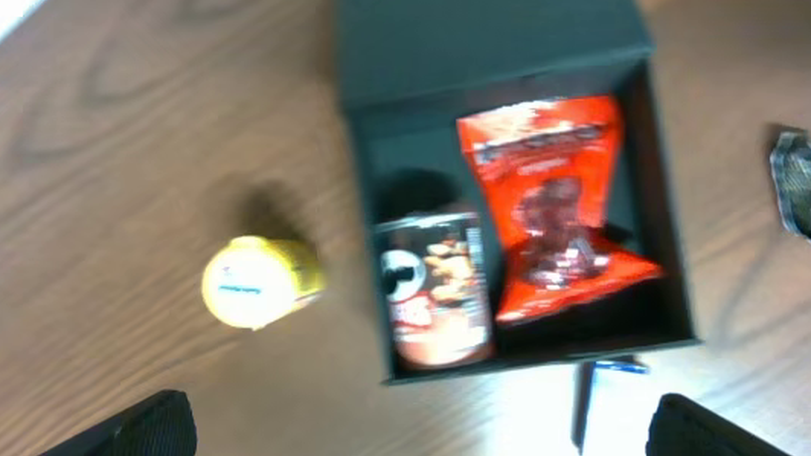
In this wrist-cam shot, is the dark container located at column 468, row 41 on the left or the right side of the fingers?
Right, no doubt.
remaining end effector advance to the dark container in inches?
Still 10.6 in.
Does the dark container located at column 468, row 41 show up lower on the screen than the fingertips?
No.
